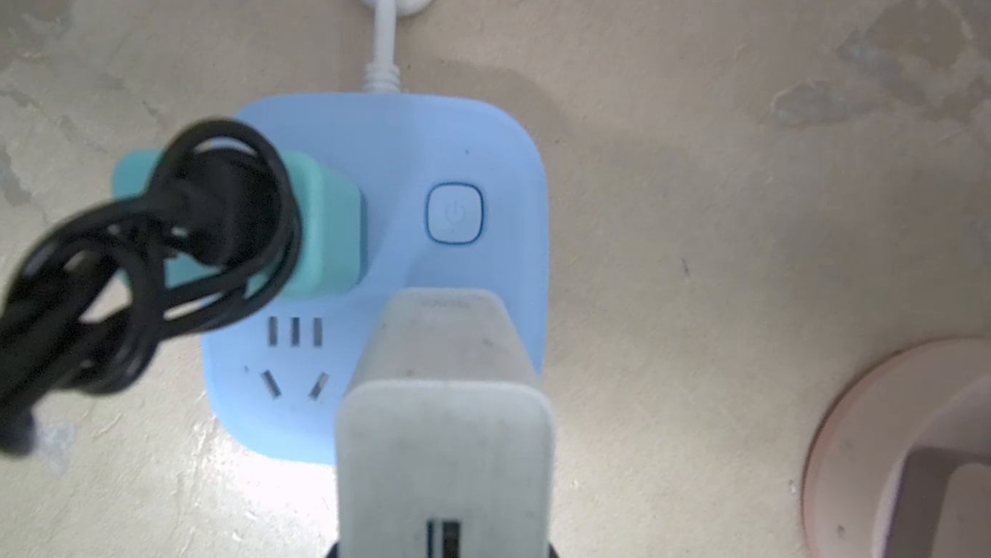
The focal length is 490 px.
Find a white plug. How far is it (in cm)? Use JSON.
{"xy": [444, 417], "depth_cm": 7.0}
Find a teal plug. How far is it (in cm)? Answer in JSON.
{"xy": [329, 269], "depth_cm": 11.3}
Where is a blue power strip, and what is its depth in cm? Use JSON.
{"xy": [444, 167], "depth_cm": 13.5}
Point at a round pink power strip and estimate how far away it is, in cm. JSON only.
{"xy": [947, 393], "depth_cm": 14.0}
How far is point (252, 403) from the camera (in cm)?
14.3
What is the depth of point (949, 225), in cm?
16.3
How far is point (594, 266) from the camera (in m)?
0.167
